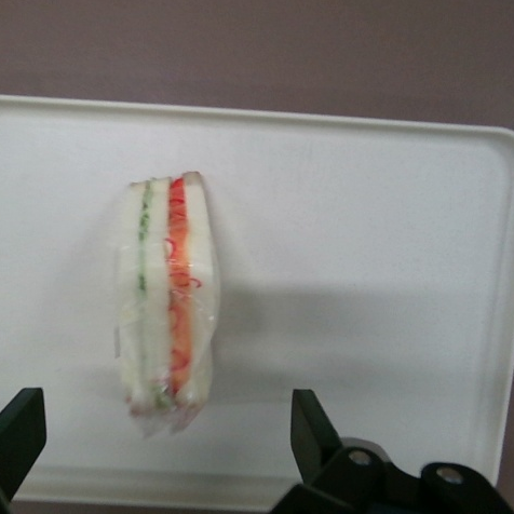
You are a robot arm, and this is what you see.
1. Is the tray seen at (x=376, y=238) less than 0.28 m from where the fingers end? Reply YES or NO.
YES
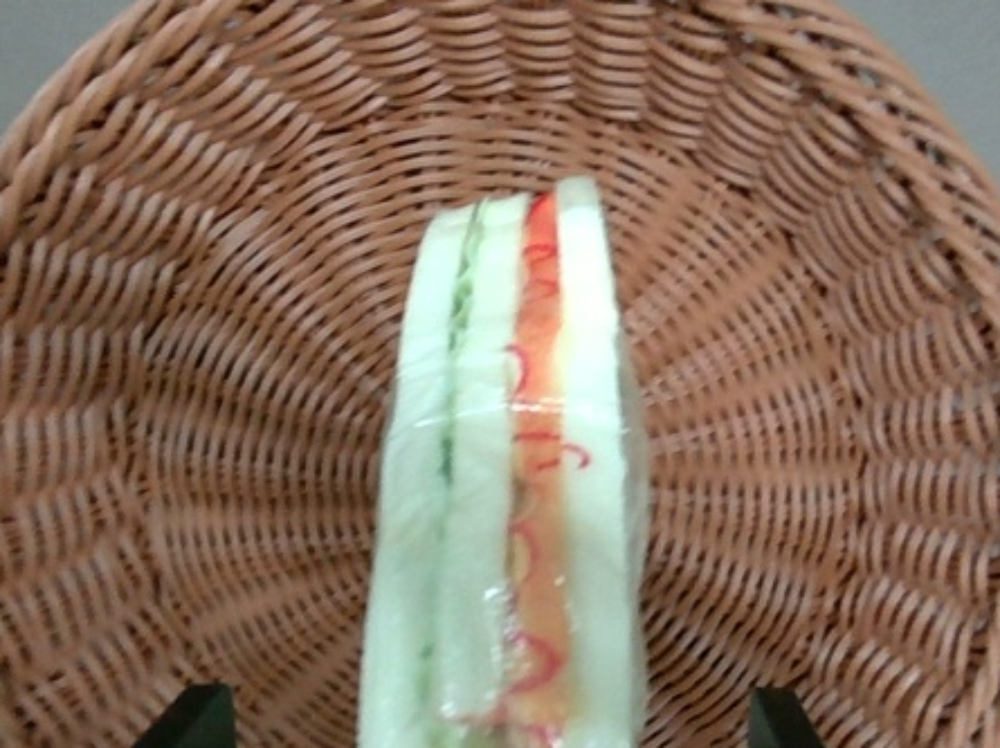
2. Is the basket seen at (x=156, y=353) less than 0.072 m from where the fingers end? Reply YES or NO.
NO
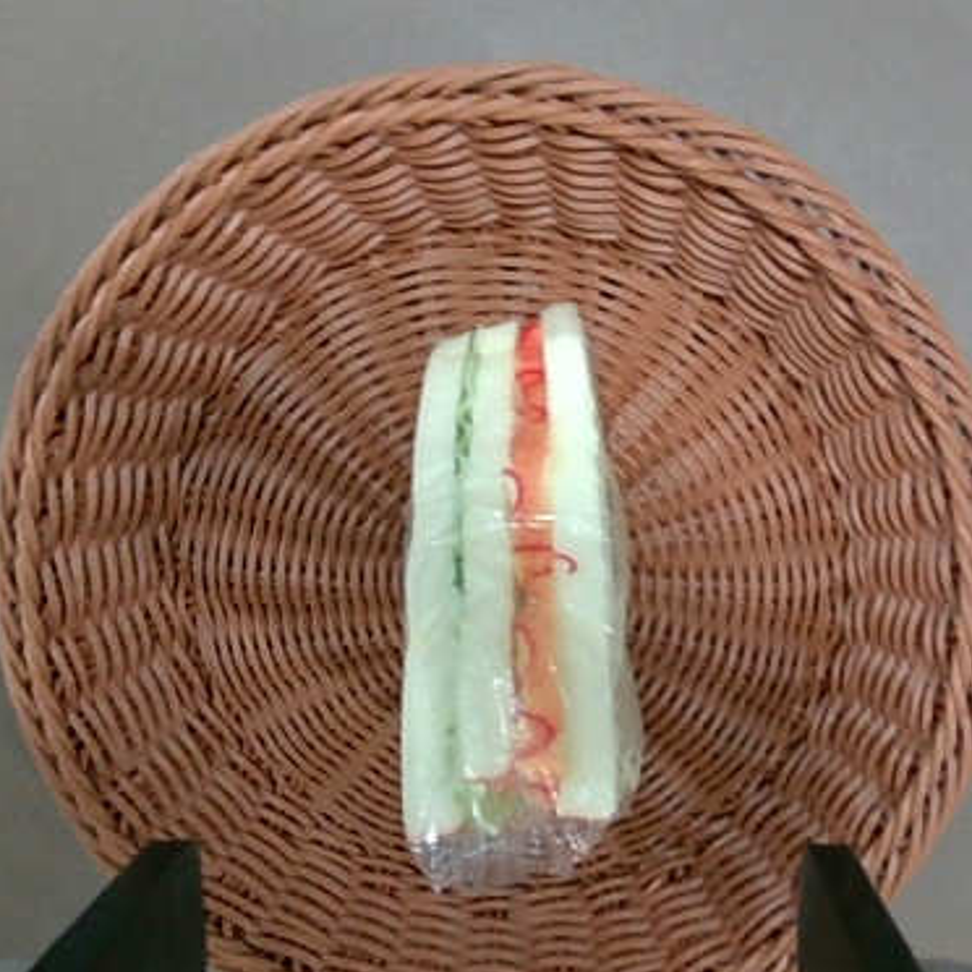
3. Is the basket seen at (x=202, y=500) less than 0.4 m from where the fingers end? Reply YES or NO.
YES
